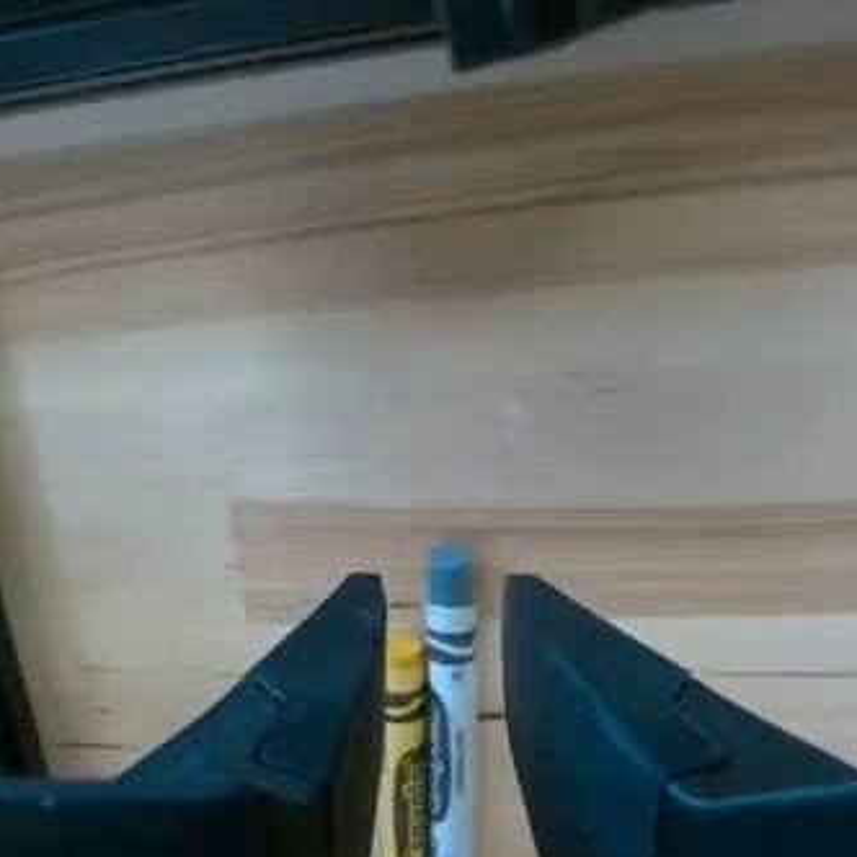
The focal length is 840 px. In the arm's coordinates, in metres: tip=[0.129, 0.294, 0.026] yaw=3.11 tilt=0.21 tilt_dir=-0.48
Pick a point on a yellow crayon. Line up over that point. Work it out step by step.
Yellow crayon: at (406, 654)
Where the gripper would land: (472, 531)
Gap right in the image ~ -0.010 m
Gap up in the image ~ -0.023 m
Image right, in the arm's axes = (cos(yaw), sin(yaw)) = (cos(3.11), sin(3.11)) = (-1.000, 0.032)
Image up, in the arm's axes = (-sin(yaw), cos(yaw)) = (-0.032, -1.000)
Move = gap right * image right + gap up * image up = -0.010 * (-1.000, 0.032) + (-0.023) * (-0.032, -1.000) = (0.011, 0.023) m
Target = tip + move = (0.129, 0.294) + (0.011, 0.023) = (0.140, 0.317) m
Distance to move = sqrt(0.011**2 + 0.023**2) = 0.025 m
Lined up already (within 0.02 m)? 0.025 >= 0.02, so no
